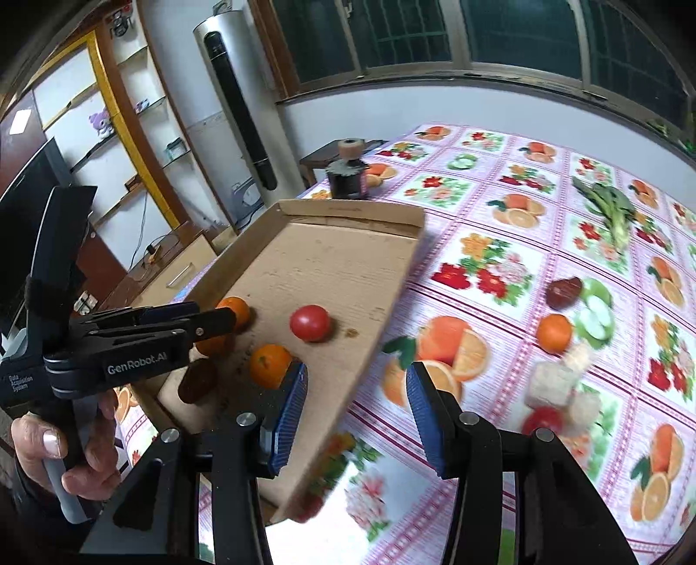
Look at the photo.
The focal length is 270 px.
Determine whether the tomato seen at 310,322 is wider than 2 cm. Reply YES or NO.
YES
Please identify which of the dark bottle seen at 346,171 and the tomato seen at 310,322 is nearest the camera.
The tomato
